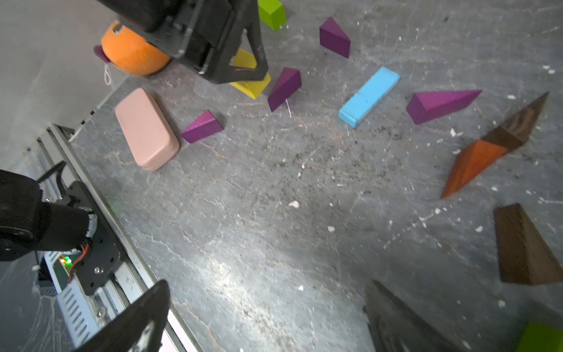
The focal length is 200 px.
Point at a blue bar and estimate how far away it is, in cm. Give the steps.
Location: (384, 79)
Edges: (345, 121), (392, 71)
Apparent size = √((392 − 345)² + (121 − 71)²) = 69 px
Physical size ≈ 9.1 cm
Distance = focal length × physical size / apparent size = 200 × 9.1 / 69 = 26.4 cm
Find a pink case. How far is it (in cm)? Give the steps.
Location: (153, 142)
Edges: (127, 140), (165, 118)
Apparent size = √((165 − 127)² + (140 − 118)²) = 44 px
Physical size ≈ 7.2 cm
Distance = focal length × physical size / apparent size = 200 × 7.2 / 44 = 32.7 cm
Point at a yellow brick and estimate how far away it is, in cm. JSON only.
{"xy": [253, 88], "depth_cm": 21.4}
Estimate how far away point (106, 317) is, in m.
0.267
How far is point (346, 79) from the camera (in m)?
0.301
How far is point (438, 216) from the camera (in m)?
0.213
